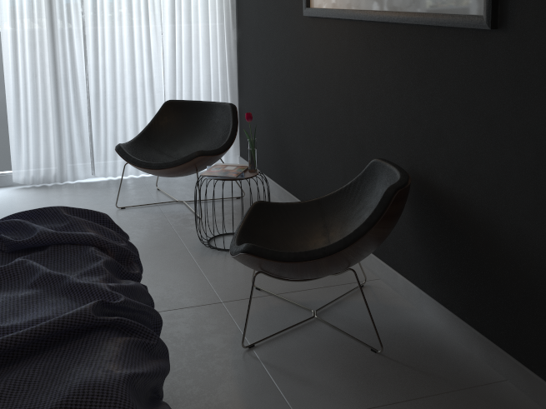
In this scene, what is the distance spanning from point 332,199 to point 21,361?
6.36ft

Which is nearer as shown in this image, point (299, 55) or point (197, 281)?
point (197, 281)

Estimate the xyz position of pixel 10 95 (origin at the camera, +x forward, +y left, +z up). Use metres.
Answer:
(5.59, 2.02, 0.84)

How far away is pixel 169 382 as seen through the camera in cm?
294

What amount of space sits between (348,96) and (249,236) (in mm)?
1065

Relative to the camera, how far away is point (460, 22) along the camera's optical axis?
286 centimetres

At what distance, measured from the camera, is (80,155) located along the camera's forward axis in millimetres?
5848

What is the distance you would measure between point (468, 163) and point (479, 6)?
2.08ft

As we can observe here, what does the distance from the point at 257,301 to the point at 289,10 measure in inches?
82.1

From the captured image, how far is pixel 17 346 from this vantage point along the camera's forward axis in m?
2.04

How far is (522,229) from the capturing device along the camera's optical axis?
107 inches

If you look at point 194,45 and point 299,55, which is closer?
point 299,55

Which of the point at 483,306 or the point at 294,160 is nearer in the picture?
the point at 483,306

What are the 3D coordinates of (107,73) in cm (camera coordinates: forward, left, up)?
(579, 132, 104)

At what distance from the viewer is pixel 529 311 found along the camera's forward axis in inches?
108

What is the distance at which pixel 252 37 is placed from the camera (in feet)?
18.4

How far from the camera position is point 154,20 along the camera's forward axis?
5745 mm

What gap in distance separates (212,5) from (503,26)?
3625 millimetres

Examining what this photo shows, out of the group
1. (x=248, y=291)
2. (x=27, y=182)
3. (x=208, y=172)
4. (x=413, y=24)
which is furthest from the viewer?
(x=27, y=182)

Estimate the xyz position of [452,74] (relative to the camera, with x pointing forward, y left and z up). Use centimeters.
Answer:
(303, -75, 54)

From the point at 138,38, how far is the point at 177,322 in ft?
9.97

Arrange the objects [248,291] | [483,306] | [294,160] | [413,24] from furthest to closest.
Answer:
[294,160] > [248,291] > [413,24] > [483,306]

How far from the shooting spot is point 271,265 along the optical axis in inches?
120
